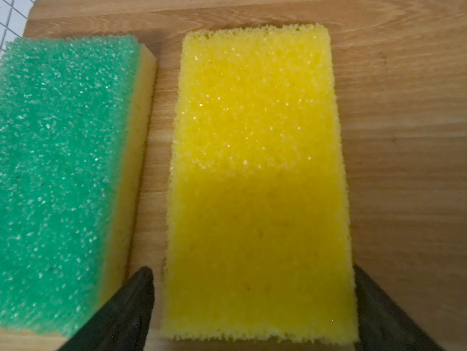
(1) How far do the fingertips need to slide left or right to match up with the green sponge at pixel x=32, y=260? In millimeters, please. Return JSON. Use signs: + is left.
Solution: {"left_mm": 83}
(2) lateral/vertical alignment correction for the bottom board at pixel x=466, y=152
In millimeters, please. Return JSON. Positive means left and up.
Solution: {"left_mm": -99, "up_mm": 35}
(3) Is the yellow sponge at pixel x=261, y=275 higher or lower than the gripper's aim point in the wrist camera, and by what distance? In millimeters, please. Return JSON. Use signs: + is up.
Solution: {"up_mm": 10}
(4) Hand frame: the green sponge at pixel x=32, y=260's up/down offset from the tool axis? In millimeters, please. Return JSON. Positive means up.
Solution: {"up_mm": 8}
(5) Which side of the fingers is the yellow sponge at pixel x=261, y=275 on, and how far over? In millimeters, please. Return JSON. Use signs: + is left.
Solution: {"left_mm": -5}
